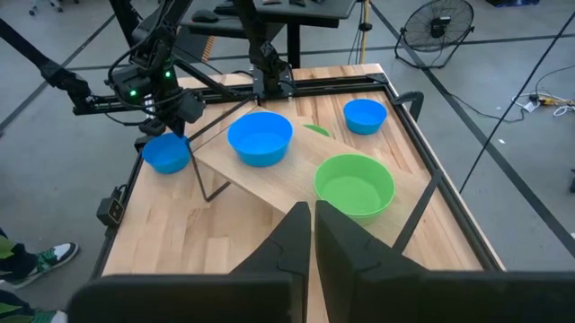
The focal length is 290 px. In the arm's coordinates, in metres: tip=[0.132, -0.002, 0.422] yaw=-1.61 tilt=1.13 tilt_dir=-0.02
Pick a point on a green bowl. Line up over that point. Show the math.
Green bowl: at (354, 184)
Where the gripper would land: below the picture
Gap right in the picture ≈ 0.088 m
Gap up in the picture ≈ 0.245 m
Picture right, in the arm's axes = (cos(yaw), sin(yaw)) = (cos(-1.61), sin(-1.61)) = (-0.039, -0.999)
Picture up, in the arm's axes = (-sin(yaw), cos(yaw)) = (0.999, -0.039)
Move = gap right · picture right + gap up · picture up = 0.088 · (-0.039, -0.999) + 0.245 · (0.999, -0.039) = (0.241, -0.097) m
New position = tip + move = (0.132, -0.002) + (0.241, -0.097) = (0.373, -0.099) m
Length of the move = √(0.241² + (-0.097)²) = 0.260 m
Already lined up (within 0.02 m)? 0.260 ≥ 0.02, so no
